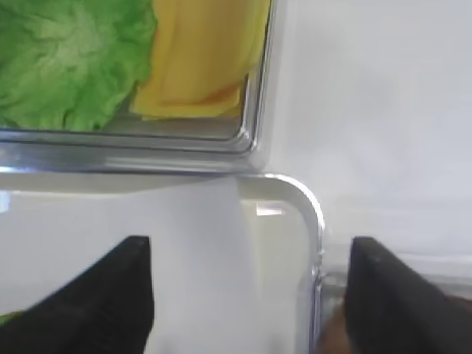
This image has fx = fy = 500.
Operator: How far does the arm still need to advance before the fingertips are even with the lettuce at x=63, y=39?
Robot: about 229 mm
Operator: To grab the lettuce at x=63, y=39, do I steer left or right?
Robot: left
